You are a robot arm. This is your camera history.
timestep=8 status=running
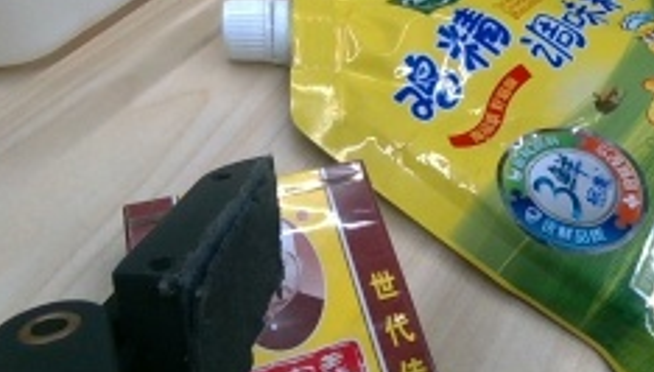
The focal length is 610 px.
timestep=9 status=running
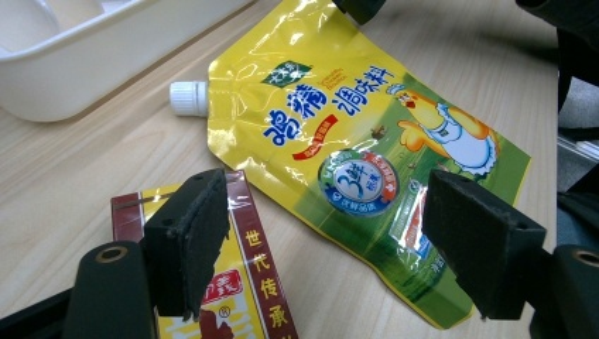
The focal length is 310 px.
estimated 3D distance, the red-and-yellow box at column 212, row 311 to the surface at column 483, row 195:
99 mm.
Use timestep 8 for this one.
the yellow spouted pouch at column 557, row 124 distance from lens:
176 mm.
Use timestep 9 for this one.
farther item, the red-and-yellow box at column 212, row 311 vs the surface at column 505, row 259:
The red-and-yellow box at column 212, row 311.
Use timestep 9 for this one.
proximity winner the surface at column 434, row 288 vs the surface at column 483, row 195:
The surface at column 483, row 195.
